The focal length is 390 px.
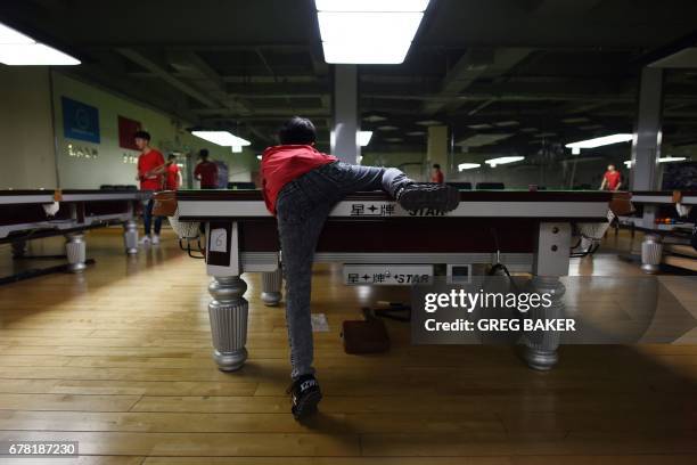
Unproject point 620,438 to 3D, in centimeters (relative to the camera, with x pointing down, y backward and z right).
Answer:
(79, -148, 104)

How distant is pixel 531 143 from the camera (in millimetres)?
12000

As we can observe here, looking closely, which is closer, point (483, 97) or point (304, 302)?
point (304, 302)

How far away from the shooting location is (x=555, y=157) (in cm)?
1270

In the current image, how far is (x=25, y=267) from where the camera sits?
4.52 m

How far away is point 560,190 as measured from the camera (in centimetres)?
182

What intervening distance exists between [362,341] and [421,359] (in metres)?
0.35

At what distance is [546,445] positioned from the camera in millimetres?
1442

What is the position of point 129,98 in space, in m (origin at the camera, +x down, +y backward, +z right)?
(-3.15, -9.11, -5.17)

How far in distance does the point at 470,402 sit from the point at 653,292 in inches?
122

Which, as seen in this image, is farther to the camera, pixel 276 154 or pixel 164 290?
pixel 164 290

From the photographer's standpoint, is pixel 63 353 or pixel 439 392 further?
pixel 63 353

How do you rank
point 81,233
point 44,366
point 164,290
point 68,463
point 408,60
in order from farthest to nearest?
point 408,60, point 81,233, point 164,290, point 44,366, point 68,463

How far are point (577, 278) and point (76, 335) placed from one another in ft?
14.2

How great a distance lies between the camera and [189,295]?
11.2ft

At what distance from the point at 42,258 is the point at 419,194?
213 inches

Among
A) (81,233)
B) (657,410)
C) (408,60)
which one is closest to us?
(657,410)

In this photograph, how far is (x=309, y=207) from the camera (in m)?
1.60

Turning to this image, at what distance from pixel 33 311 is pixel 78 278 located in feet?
3.79

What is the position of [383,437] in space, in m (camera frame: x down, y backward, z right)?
(0.78, -1.48, 0.13)

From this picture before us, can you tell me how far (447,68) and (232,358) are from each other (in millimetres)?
7901

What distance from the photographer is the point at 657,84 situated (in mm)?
6402

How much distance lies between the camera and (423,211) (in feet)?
5.09
